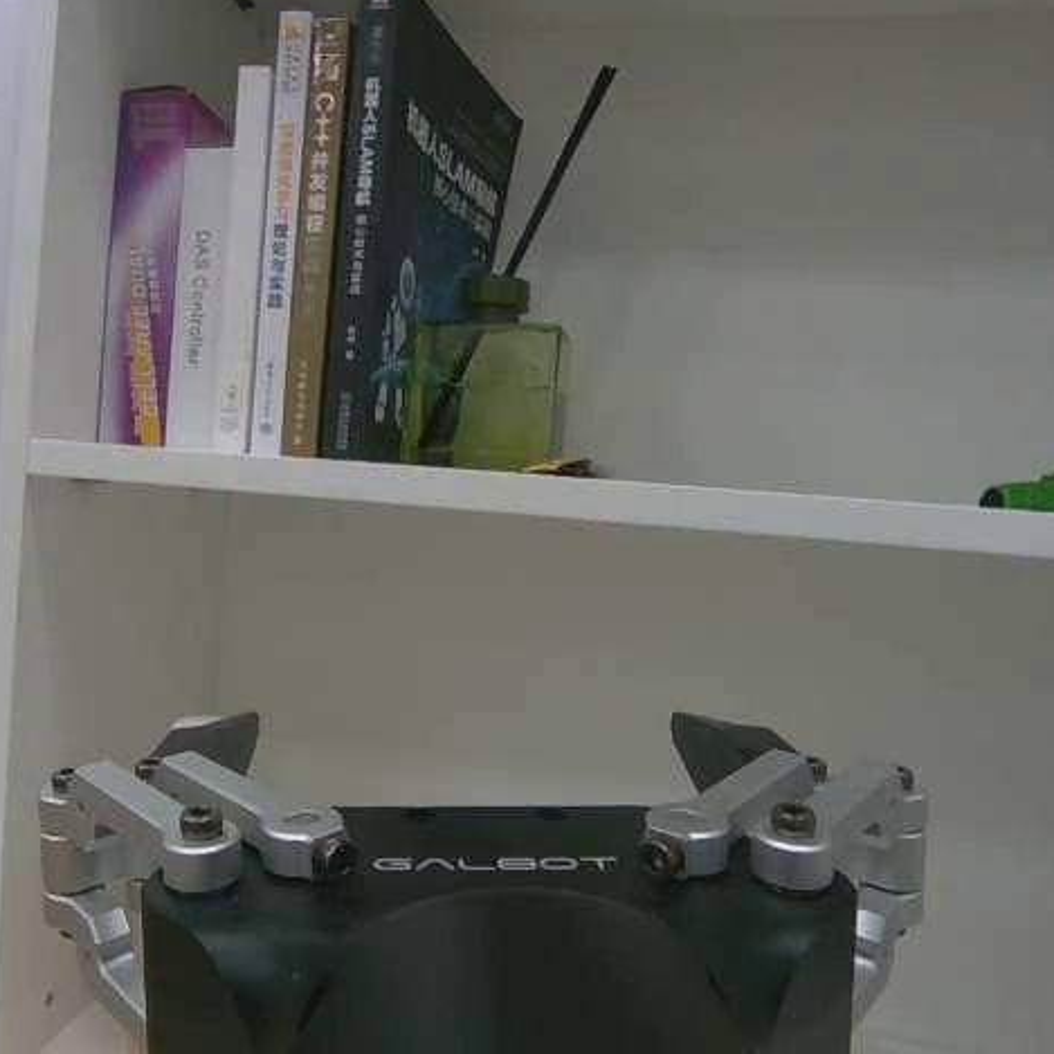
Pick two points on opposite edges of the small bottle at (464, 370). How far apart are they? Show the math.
Real size ≈ 8.7 cm
Opposite edges: (409, 367), (561, 376)
Size in pixels = √((561 − 409)² + (376 − 367)²) = 152 px
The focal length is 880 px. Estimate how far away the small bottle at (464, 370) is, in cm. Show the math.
Depth = focal length × real size / size in pixels = 880 × 8.7 / 152 = 50.4 cm
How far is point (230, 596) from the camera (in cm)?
66.7
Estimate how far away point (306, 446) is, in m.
0.46
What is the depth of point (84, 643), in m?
0.50
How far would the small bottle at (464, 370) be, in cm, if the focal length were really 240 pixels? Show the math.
Depth = focal length × real size / size in pixels = 240 × 8.7 / 152 = 13.7 cm
